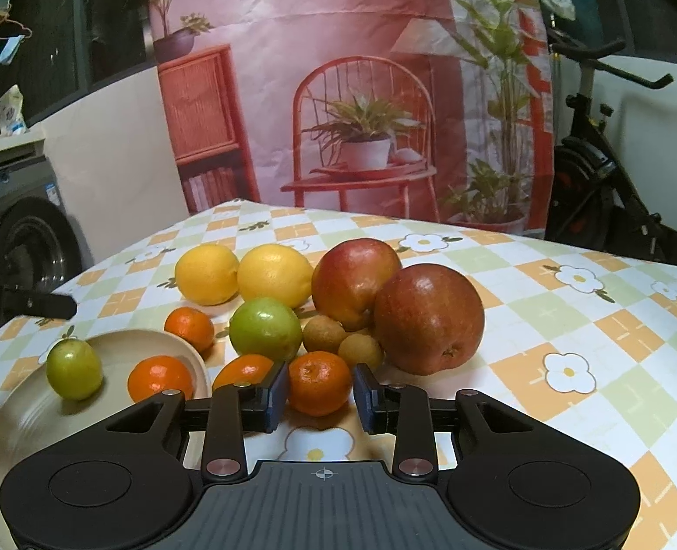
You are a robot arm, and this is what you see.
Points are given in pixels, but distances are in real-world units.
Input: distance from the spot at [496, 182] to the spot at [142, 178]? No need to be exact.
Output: Around 1258 mm
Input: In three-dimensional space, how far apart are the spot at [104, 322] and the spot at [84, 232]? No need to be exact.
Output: Around 1139 mm
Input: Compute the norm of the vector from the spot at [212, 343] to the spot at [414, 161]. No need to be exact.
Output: Around 834 mm
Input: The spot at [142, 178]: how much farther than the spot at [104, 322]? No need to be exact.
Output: Around 752 mm
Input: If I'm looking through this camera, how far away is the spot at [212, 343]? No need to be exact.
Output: Around 236 mm
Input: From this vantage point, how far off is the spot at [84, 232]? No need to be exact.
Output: Around 1048 mm
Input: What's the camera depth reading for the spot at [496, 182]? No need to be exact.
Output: Around 968 mm
